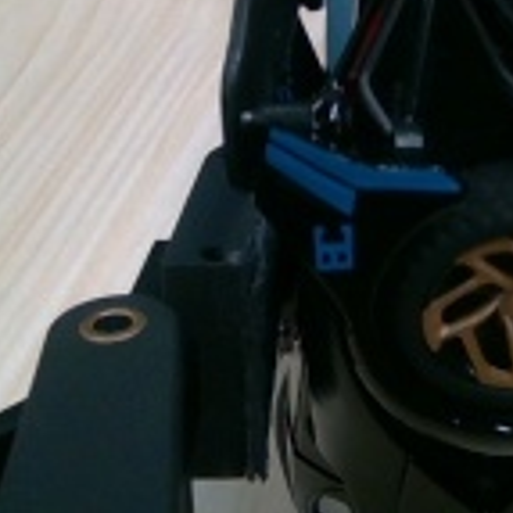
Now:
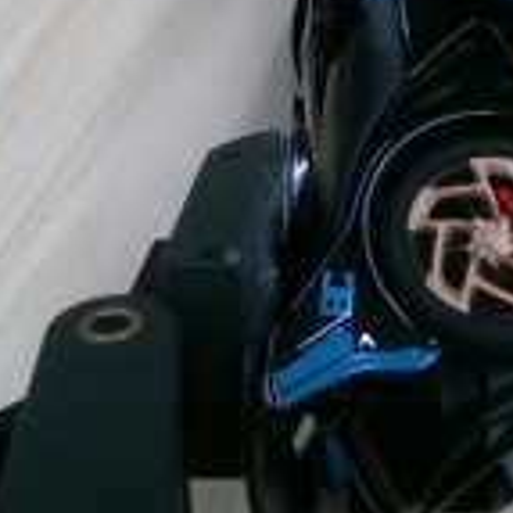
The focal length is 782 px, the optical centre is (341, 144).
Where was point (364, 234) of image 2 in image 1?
moved
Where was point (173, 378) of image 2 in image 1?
on the gripper
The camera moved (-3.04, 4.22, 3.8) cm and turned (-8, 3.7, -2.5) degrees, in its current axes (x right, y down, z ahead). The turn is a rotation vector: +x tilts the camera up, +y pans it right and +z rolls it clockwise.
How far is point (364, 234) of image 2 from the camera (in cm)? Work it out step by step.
Same point in image 1: it moved, so can't triangulate
Depth: about 8.0 cm
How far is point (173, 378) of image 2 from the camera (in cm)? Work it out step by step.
Same point in image 1: it moves with the camera, so can't triangulate
Depth: about 6.2 cm
